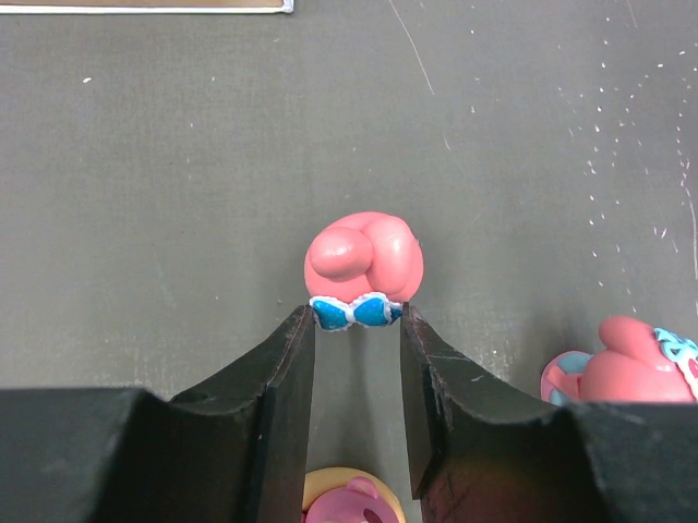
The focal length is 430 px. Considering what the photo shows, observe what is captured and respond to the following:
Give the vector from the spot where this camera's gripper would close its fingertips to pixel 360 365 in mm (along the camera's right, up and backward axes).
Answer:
(2, -26, -35)

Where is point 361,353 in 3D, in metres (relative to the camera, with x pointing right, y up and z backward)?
(0.003, -0.040, -0.185)

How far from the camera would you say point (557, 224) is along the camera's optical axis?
203 millimetres

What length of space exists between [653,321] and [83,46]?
31.1cm

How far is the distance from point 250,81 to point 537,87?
0.148 m

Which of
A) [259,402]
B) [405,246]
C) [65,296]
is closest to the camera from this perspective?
[259,402]

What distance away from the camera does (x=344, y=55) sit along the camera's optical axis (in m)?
0.221

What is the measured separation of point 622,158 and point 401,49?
126 millimetres

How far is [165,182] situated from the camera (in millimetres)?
202

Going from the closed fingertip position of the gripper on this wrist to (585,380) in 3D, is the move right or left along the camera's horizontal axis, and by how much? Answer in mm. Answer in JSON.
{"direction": "right", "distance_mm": 83}

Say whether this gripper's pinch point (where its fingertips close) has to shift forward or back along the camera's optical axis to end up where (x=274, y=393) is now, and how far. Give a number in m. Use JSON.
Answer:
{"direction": "back", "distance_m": 0.074}

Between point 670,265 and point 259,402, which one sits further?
point 670,265

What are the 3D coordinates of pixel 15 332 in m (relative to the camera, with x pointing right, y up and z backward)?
(-0.147, -0.031, -0.183)

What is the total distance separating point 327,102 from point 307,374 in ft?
0.504

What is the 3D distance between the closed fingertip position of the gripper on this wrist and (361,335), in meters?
0.040

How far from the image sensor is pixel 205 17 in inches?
8.84

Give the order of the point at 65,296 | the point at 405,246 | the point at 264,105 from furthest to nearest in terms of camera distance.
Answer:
the point at 264,105, the point at 65,296, the point at 405,246

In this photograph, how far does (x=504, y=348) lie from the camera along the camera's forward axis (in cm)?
18.8

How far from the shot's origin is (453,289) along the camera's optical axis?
0.635 feet

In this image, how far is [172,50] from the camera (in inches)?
8.63

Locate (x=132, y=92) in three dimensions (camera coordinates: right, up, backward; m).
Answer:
(-0.112, 0.086, -0.213)

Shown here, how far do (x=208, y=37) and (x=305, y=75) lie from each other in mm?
56

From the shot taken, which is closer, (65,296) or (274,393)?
(274,393)

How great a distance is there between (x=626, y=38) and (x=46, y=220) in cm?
31.0

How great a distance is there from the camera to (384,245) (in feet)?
0.446

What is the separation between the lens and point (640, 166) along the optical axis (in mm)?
211

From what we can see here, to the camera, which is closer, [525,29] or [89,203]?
[89,203]
